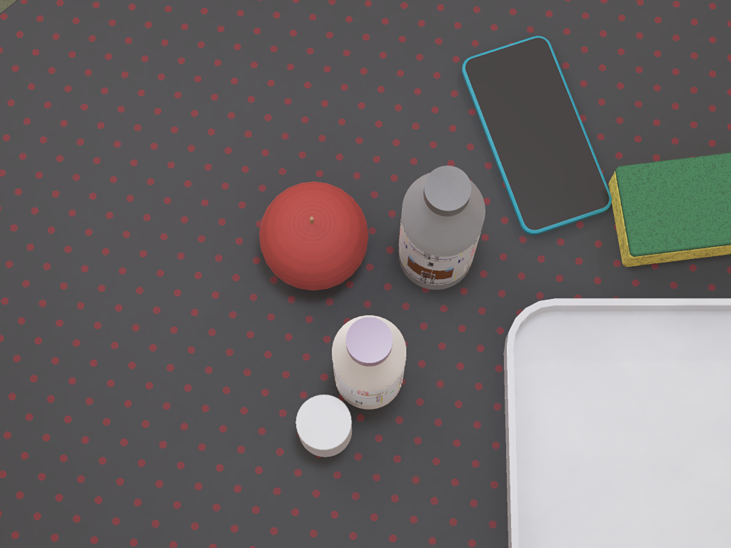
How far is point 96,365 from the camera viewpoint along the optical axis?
1.044 metres

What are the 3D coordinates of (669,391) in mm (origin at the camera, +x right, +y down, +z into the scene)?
(221, 85, 1036)

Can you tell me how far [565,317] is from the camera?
1.049m

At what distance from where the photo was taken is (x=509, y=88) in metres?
1.087

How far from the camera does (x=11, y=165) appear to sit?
1081mm

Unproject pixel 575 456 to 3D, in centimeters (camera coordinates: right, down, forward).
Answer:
(15.1, 13.1, 102.5)

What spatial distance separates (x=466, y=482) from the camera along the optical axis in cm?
102.3

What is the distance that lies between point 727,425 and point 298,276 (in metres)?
0.328

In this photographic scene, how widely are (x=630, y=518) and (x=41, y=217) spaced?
0.486 m

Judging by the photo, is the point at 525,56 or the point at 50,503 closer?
the point at 50,503

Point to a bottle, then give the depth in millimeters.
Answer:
(440, 227), 930 millimeters

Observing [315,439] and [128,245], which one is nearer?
[315,439]

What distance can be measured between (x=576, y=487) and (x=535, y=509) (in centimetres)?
3.4

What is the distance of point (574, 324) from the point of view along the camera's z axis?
104.8 centimetres

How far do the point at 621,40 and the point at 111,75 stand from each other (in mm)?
394

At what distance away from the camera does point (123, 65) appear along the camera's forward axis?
3.610 ft

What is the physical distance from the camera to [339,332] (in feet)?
3.122
